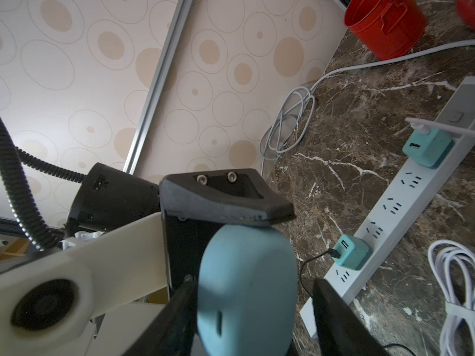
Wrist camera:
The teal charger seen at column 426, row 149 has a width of 5.1 centimeters.
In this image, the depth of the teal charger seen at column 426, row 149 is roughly 23.9 centimeters.
